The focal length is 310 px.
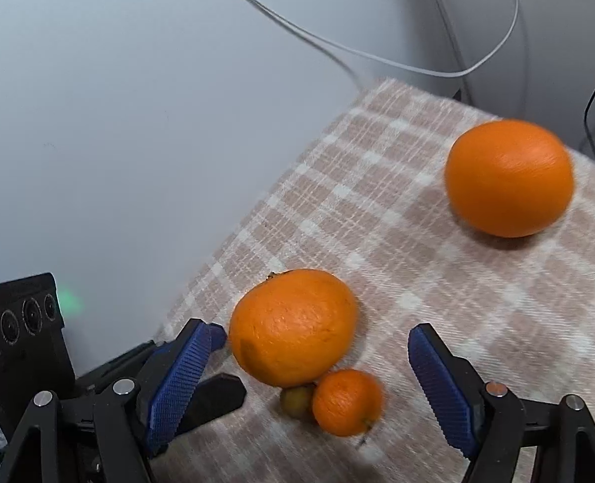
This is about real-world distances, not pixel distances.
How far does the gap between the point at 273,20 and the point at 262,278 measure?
214mm

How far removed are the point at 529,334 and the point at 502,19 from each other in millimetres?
345

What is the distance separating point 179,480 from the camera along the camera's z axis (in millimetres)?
179

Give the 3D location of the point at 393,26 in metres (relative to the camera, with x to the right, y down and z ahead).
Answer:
(0.104, -0.239, 0.267)

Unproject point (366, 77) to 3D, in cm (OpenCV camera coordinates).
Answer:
(7.1, -17.3, 28.4)

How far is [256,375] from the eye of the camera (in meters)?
0.144

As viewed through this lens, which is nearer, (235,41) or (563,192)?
(563,192)

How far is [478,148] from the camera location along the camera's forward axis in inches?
4.92

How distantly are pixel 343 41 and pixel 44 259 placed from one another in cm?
33.0

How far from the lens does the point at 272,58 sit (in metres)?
0.224

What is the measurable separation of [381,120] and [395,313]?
0.166 metres

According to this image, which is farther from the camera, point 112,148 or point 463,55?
point 463,55

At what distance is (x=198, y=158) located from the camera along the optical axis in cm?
23.4

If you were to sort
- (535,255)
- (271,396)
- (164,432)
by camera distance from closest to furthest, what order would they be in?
(164,432) < (535,255) < (271,396)

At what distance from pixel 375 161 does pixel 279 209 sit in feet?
0.291

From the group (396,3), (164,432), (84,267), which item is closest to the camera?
(164,432)

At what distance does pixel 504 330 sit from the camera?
5.02 inches

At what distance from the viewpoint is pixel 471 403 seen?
6.1cm

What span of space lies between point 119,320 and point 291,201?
0.659 ft

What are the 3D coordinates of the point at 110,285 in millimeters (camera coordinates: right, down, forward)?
(-167, 39, 235)

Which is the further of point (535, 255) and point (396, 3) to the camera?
point (396, 3)

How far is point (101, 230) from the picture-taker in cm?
21.1

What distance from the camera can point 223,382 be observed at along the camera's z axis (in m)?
0.116
